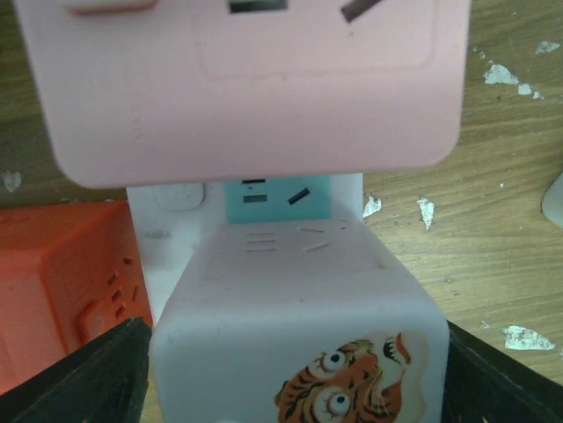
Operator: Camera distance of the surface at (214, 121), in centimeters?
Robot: Around 4.8 centimeters.
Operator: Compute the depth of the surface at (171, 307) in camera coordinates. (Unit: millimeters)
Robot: Around 65 millimeters.
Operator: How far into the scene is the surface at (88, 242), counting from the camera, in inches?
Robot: Around 4.3 inches.
